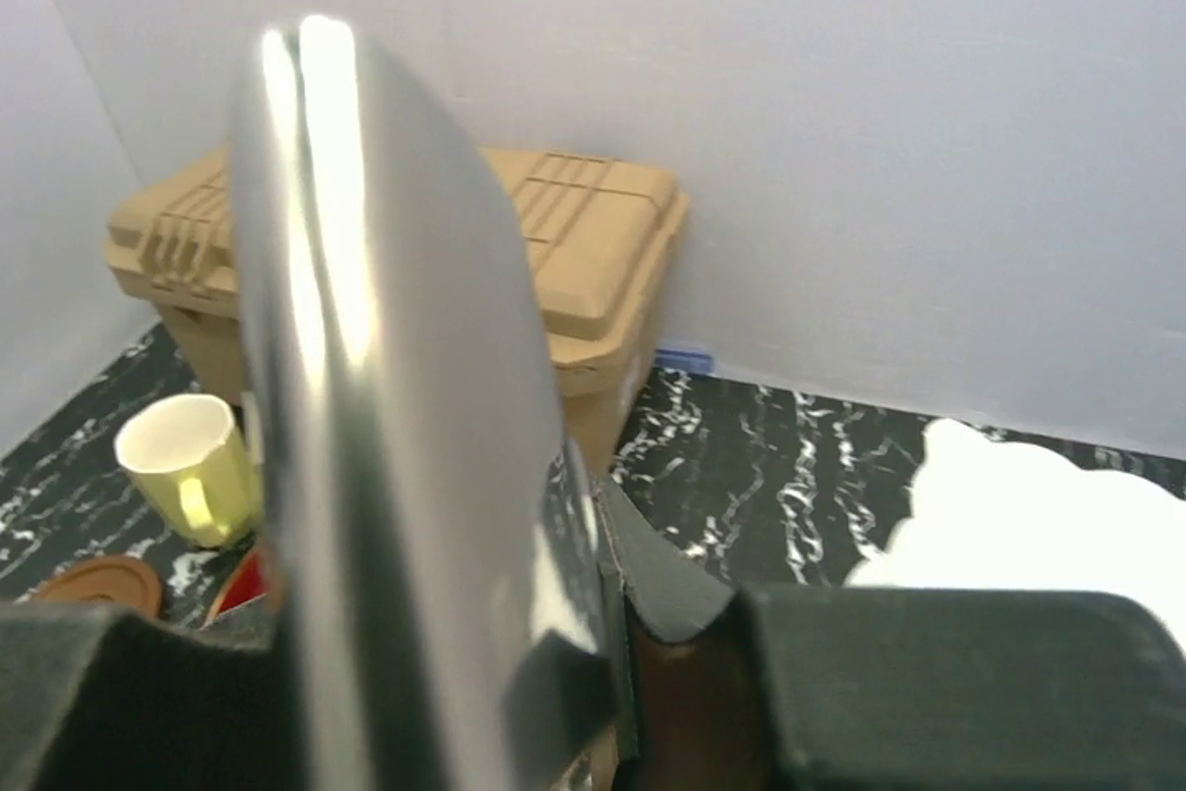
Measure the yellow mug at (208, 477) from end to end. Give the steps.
Physical span ≈ 12.3 cm
Endpoints: (149, 405), (250, 529)
Apparent span = √((250 - 149)² + (529 - 405)²) = 160 px
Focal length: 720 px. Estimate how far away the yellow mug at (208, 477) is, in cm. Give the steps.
Depth = focal length × physical span / apparent span = 720 × 12.3 / 160 = 55.4 cm
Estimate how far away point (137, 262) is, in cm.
55.8
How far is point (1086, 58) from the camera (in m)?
0.48
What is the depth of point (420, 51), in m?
0.62
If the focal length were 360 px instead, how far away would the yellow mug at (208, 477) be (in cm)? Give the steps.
Depth = focal length × physical span / apparent span = 360 × 12.3 / 160 = 27.7 cm
